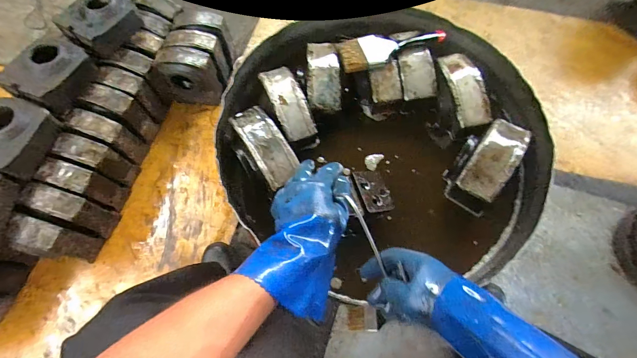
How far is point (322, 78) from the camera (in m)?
0.575
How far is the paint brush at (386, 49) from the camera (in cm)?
57.4
